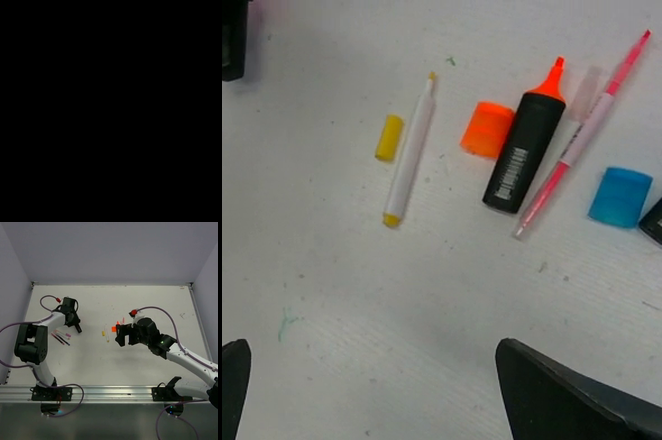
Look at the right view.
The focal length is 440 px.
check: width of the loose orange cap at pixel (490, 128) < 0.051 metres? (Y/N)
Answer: Y
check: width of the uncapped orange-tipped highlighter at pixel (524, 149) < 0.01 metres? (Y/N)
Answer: N
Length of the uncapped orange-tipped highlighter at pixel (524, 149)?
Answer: 0.101 metres
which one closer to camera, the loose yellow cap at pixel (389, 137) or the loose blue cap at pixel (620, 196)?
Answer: The loose blue cap
